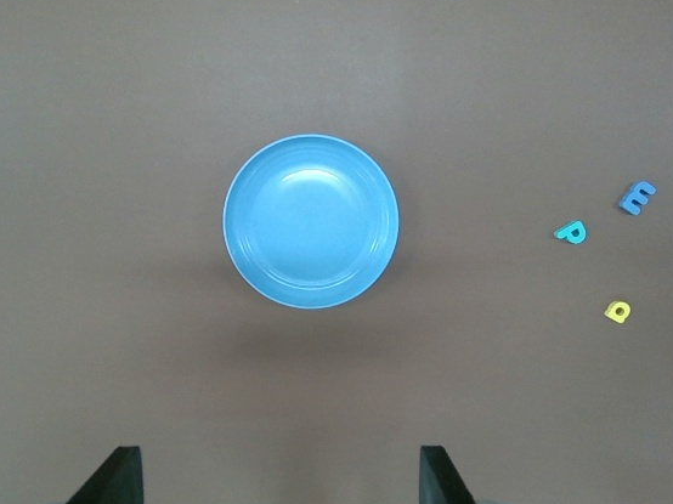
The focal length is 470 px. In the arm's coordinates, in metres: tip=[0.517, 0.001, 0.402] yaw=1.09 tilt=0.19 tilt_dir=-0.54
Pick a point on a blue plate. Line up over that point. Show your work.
Blue plate: pixel (310, 217)
Spot straight below the gripper: (307, 235)
Gap right in the picture ≈ 0.005 m
Gap up in the picture ≈ 0.022 m
Picture right, in the arm's axes = (cos(yaw), sin(yaw)) = (cos(1.09), sin(1.09)) = (0.462, 0.887)
Picture up, in the arm's axes = (-sin(yaw), cos(yaw)) = (-0.887, 0.462)
Move = gap right × picture right + gap up × picture up = 0.005 × (0.462, 0.887) + 0.022 × (-0.887, 0.462) = (-0.017, 0.015) m
New position = tip + move = (0.517, 0.001) + (-0.017, 0.015) = (0.500, 0.016) m
Length of the move = √((-0.017)² + 0.015²) = 0.023 m
Lined up before the move (within 0.02 m)? 0.023 ≥ 0.02, so no
